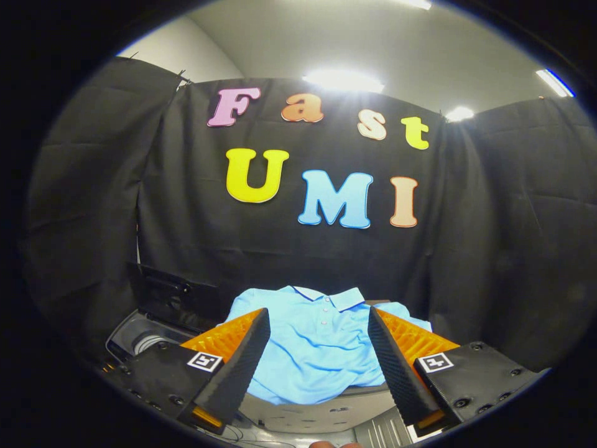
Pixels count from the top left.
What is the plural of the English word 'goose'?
Geese

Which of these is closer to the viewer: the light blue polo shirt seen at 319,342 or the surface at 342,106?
the light blue polo shirt seen at 319,342

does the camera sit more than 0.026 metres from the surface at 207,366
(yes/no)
yes

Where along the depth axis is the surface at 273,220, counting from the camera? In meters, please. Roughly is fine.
1.02 metres

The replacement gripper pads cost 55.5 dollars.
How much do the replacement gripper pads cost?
55.5 dollars

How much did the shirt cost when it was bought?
I can't tell the shirt's purchase price from the photo.

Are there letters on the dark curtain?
Yes, there are.

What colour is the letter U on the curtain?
Yellow-green

